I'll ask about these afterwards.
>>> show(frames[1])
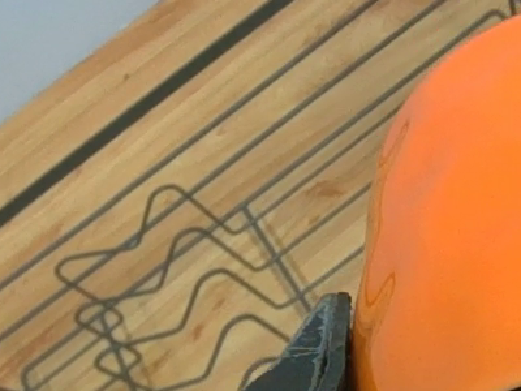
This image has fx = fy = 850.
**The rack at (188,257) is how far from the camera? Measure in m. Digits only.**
0.547

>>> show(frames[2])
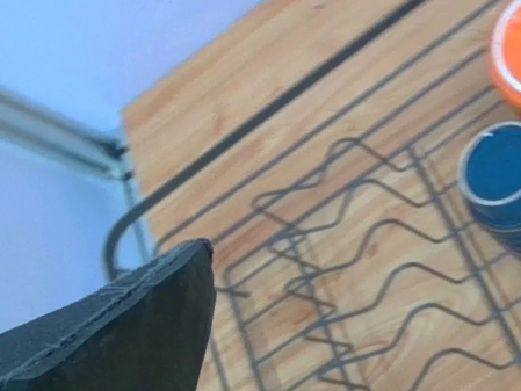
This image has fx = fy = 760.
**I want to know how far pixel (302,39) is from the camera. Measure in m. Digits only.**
0.632

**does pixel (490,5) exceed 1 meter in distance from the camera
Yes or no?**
No.

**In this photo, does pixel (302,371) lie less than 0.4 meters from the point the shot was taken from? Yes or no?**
No.

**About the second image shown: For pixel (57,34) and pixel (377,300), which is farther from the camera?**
pixel (57,34)

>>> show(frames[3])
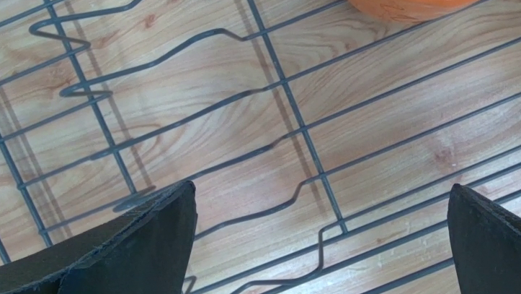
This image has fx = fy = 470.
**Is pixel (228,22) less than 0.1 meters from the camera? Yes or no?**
No.

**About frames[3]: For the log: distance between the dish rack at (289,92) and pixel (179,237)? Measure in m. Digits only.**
0.175

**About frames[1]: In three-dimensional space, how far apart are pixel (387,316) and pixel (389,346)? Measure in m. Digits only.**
0.007

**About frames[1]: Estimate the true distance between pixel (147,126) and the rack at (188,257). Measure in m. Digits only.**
0.116

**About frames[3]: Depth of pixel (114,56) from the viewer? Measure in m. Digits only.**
0.309

